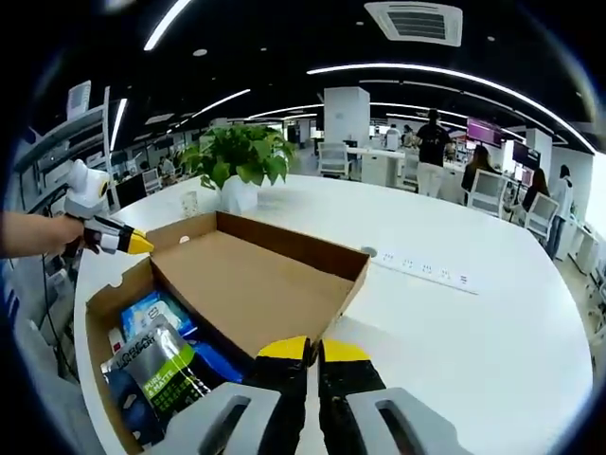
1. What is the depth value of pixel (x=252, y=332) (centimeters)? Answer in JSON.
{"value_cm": 15.6}
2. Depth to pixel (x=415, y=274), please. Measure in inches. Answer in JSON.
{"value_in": 13.3}
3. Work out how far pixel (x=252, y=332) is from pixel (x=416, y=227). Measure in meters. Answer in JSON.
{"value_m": 0.503}
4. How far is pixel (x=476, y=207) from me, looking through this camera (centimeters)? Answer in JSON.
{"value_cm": 175.0}
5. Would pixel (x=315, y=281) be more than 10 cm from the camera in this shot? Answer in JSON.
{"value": true}
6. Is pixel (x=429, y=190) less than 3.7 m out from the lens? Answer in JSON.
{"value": true}
